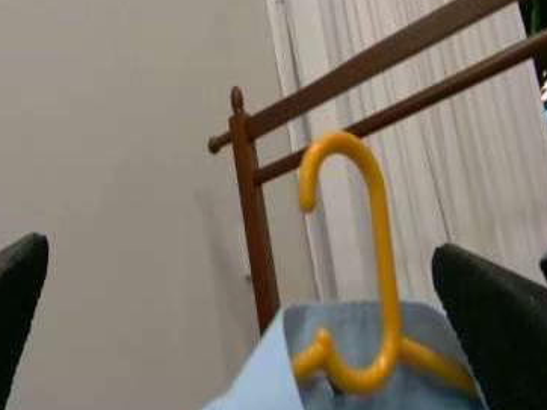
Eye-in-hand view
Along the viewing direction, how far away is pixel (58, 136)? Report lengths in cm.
Depth: 77.4 cm.
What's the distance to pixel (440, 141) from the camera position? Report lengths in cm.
Its depth is about 122.9 cm.
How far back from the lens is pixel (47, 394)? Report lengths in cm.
The camera is 66.8 cm from pixel (47, 394).
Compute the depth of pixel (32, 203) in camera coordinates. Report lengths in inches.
The camera is 27.9 in from pixel (32, 203).
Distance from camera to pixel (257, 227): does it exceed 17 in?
yes
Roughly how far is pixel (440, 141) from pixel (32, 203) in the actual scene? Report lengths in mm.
Estimated: 920 mm.
